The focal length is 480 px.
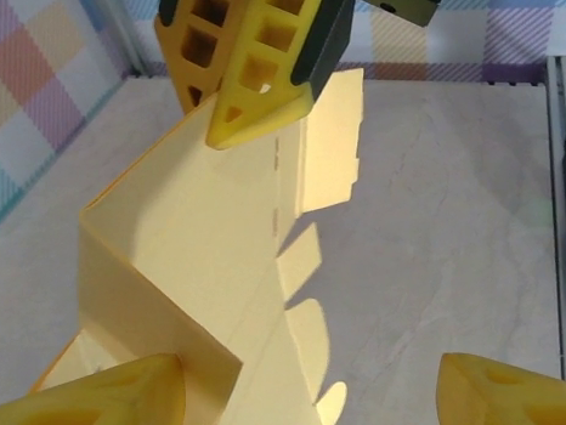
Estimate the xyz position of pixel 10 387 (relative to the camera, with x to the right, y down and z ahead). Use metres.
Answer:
(-0.279, 0.180, 0.503)

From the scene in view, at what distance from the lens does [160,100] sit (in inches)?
32.35

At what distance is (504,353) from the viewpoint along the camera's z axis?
1.366 ft

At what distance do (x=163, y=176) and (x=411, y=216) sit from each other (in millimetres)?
448

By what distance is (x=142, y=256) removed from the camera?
0.128 metres

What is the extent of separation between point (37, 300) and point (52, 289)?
0.067 ft

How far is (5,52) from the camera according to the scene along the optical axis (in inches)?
27.88

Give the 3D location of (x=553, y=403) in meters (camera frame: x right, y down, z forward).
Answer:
(0.040, 0.028, 0.069)

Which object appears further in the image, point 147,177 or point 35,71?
point 35,71

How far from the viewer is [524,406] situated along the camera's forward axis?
0.068 m

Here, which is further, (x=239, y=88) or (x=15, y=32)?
(x=15, y=32)

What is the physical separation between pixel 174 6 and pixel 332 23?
47 millimetres

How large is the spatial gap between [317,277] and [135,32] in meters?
0.652

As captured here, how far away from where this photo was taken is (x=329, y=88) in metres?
0.269

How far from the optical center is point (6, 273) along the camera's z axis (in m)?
0.617

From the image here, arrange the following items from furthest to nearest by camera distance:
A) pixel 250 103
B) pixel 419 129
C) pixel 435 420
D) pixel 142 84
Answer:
pixel 142 84, pixel 419 129, pixel 435 420, pixel 250 103

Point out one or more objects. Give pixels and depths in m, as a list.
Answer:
- folded panel (185, 260): 0.155 m

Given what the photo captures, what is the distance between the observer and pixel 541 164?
0.553 meters
